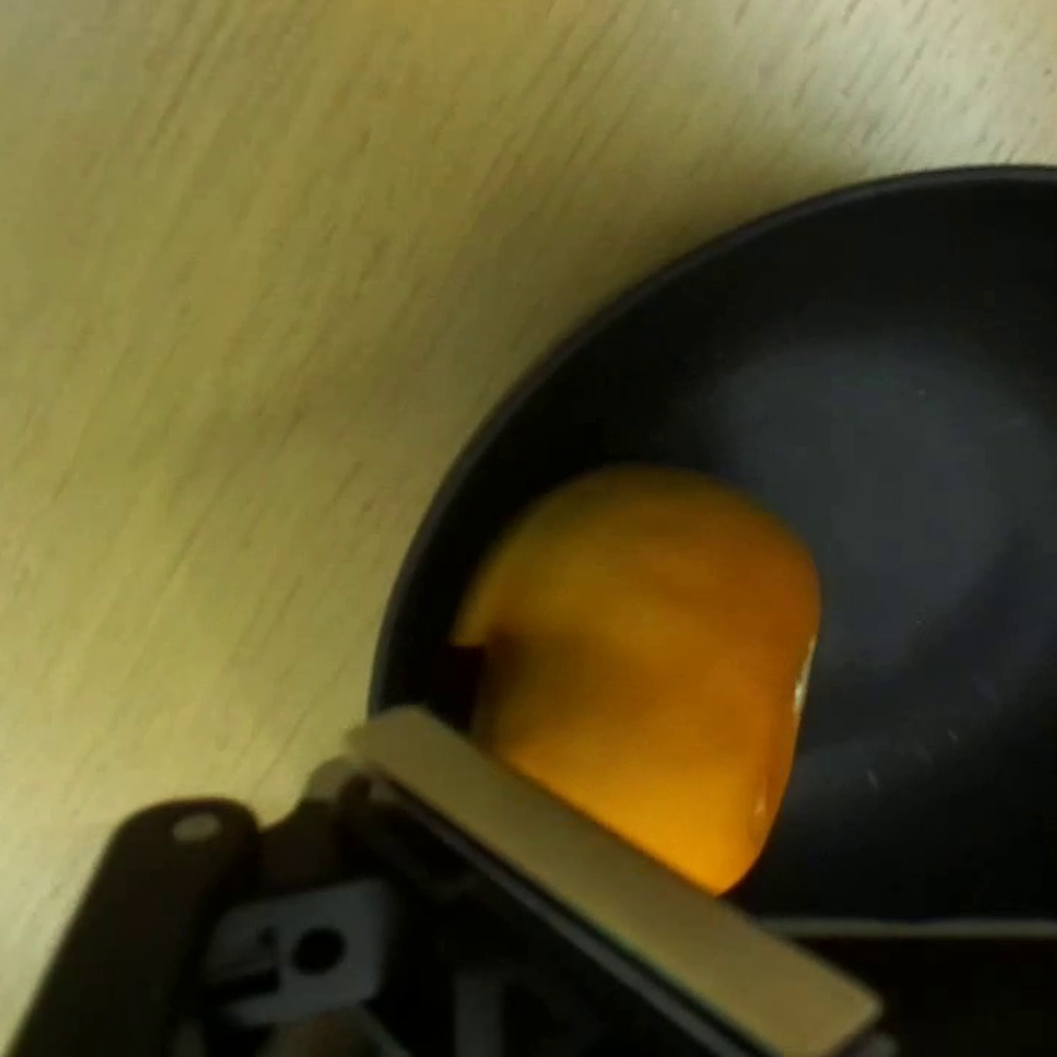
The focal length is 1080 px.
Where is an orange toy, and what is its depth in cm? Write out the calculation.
Location: (640, 611)
Edges: (497, 548), (795, 738)
Span in pixels = sqrt((795 - 497)**2 + (738 - 548)**2) = 353 px
Actual span ~ 5.4 cm
Distance = focal length * actual span / span in pixels = 1080 * 5.4 / 353 = 16.5 cm
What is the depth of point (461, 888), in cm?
9.4
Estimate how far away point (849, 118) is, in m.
0.19
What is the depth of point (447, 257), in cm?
19.5
